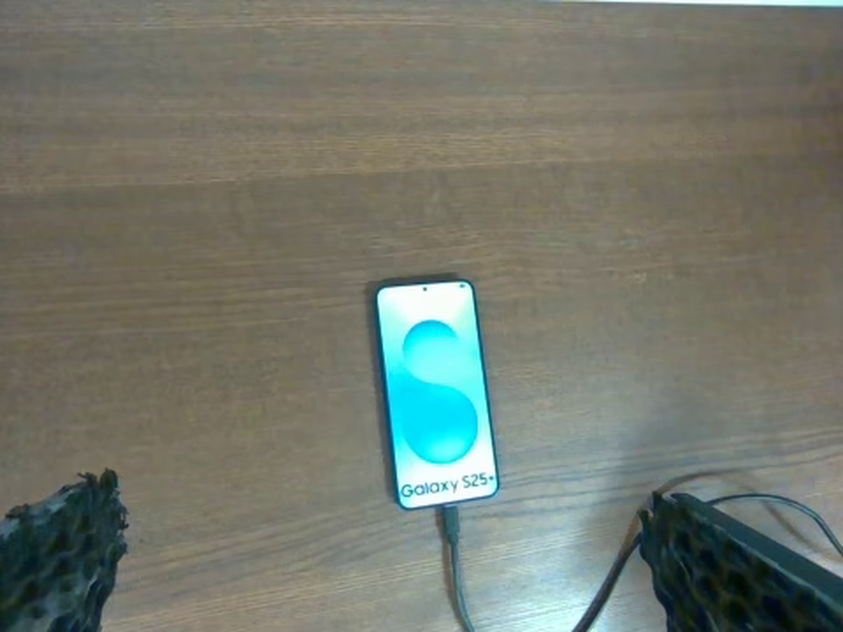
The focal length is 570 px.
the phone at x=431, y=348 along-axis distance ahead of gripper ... 0.289 m
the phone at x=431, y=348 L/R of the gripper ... Right
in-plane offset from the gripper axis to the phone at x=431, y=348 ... 0.026 m right / 0.129 m down
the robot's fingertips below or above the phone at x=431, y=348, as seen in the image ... Below
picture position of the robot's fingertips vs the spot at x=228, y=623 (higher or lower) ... Higher
